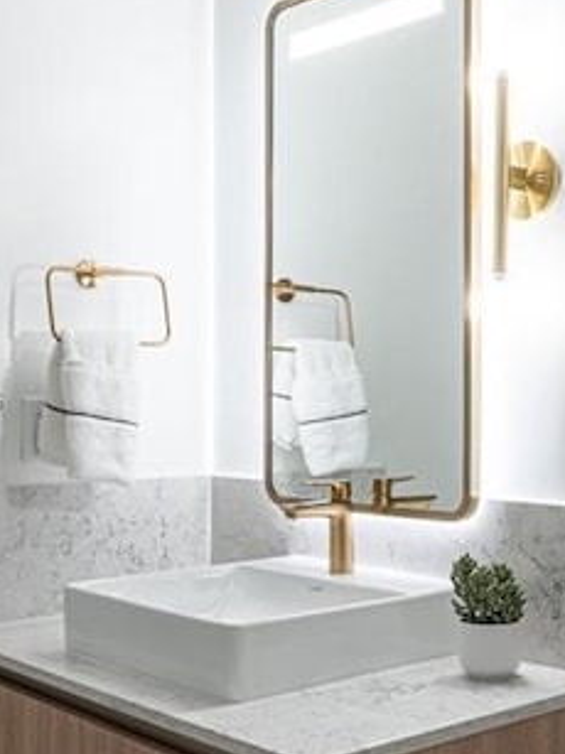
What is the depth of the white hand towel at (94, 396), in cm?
245.1
